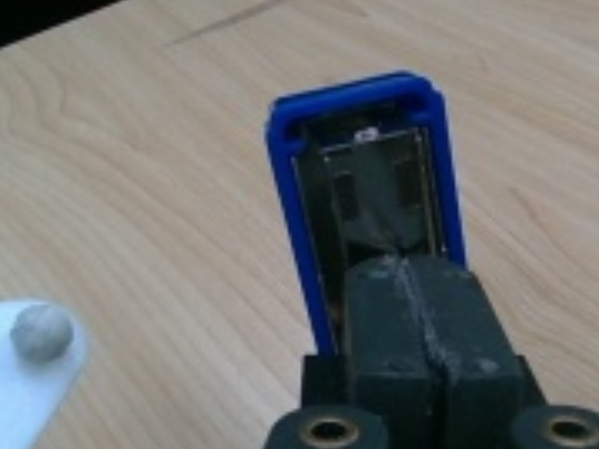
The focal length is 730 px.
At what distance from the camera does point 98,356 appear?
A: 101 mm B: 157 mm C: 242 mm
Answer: C: 242 mm
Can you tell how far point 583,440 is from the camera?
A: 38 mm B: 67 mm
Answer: B: 67 mm
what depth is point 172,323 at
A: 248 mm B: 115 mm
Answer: A: 248 mm
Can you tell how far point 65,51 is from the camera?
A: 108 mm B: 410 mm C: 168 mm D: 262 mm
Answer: B: 410 mm
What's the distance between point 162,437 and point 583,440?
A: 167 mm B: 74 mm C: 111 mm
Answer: A: 167 mm
